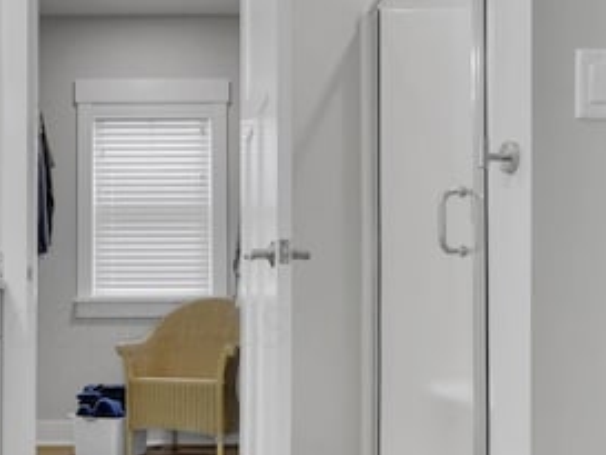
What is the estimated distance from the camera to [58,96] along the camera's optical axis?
14.0 ft

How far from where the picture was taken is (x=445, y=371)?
2.14 meters

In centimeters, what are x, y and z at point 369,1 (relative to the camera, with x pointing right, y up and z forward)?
(20, 77, 282)

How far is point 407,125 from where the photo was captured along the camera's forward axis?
8.14ft

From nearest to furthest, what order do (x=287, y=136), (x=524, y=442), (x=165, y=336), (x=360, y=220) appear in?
(x=524, y=442)
(x=287, y=136)
(x=360, y=220)
(x=165, y=336)

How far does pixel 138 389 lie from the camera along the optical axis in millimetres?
3506

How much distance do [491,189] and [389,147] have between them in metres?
1.15

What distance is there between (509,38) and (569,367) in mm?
568

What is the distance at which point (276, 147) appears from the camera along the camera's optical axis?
1863 mm

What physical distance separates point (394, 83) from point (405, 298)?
70cm

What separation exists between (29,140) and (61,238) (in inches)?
72.6

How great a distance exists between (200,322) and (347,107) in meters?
1.66

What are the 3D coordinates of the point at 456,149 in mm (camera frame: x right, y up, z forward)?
(389, 196, 2171)

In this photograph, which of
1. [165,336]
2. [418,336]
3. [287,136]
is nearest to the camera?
[287,136]

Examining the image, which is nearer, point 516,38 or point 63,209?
point 516,38

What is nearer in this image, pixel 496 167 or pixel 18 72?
pixel 496 167

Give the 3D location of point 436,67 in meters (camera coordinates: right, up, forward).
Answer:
(0.35, 0.44, 2.31)

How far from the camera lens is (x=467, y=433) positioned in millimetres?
1969

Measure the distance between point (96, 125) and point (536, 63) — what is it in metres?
3.36

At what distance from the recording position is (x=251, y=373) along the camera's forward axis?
7.25 ft

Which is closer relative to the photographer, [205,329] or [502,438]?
[502,438]

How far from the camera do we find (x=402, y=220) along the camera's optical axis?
2481mm

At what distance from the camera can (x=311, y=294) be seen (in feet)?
8.76
